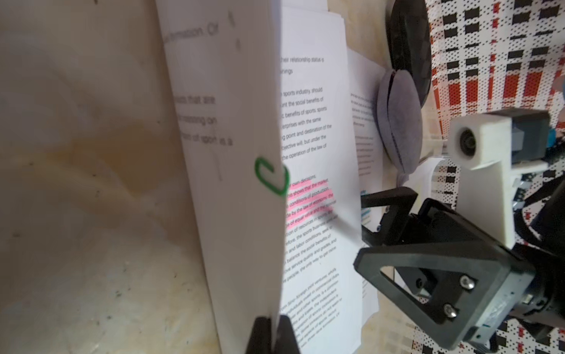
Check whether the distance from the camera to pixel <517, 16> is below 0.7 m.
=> yep
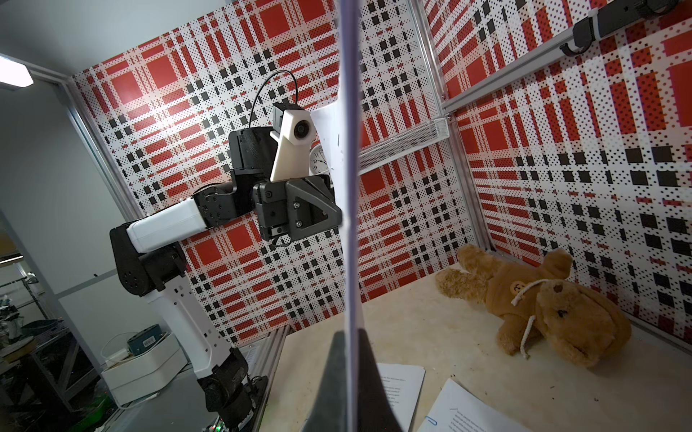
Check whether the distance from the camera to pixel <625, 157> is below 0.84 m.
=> yep
